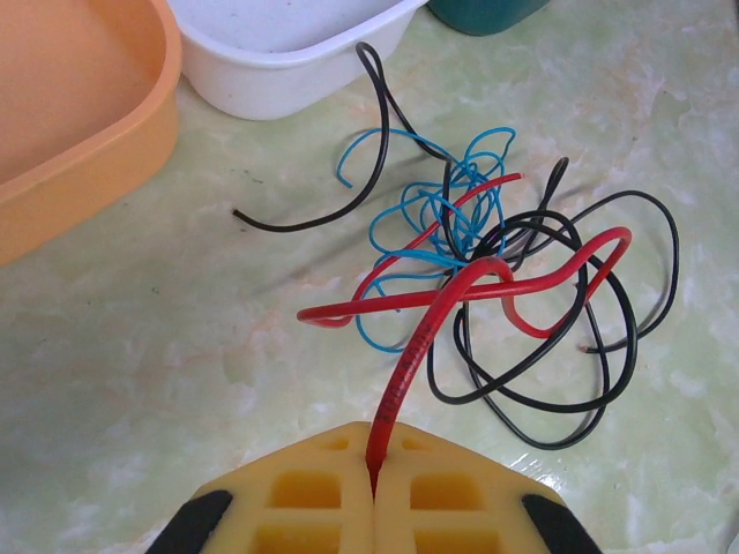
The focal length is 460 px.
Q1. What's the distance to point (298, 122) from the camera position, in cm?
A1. Looks like 27 centimetres.

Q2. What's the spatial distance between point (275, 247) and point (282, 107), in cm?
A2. The distance is about 8 centimetres.

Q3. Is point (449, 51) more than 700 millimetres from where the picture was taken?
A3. No.

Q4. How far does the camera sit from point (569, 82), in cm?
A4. Looks like 33 centimetres.

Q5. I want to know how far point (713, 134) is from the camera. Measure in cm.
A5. I'd say 35 centimetres.

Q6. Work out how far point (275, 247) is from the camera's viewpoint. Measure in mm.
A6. Depth: 241 millimetres.

